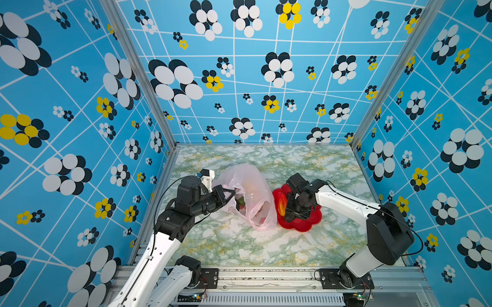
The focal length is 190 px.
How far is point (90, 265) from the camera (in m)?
0.647
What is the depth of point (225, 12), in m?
0.741
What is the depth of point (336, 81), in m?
0.943
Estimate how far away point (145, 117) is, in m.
0.978
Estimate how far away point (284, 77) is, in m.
0.937
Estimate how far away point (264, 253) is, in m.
0.816
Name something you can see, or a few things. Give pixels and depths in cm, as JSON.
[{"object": "aluminium front rail frame", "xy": [237, 287], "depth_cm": 74.0}]
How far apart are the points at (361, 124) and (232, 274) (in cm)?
107.2
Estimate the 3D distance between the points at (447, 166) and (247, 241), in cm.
81.4
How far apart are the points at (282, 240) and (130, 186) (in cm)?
73.0
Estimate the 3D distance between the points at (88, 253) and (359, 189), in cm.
121.2
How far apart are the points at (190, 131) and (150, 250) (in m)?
0.851
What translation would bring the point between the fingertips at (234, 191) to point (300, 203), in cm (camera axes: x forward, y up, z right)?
2.0, -5.0, 25.6
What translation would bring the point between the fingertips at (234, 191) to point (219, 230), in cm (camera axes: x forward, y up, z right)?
17.1, -21.0, -8.3
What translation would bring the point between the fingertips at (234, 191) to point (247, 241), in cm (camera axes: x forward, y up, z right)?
14.0, -24.9, 4.6
